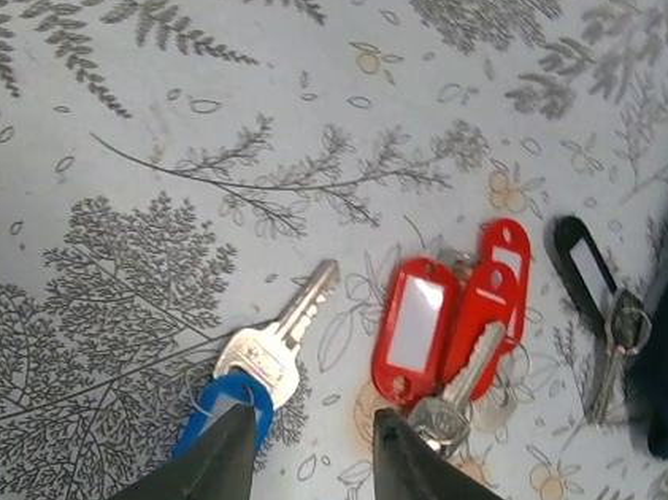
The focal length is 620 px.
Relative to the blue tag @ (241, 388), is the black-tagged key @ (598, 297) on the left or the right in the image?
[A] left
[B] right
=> B
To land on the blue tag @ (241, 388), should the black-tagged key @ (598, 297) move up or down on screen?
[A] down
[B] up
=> A
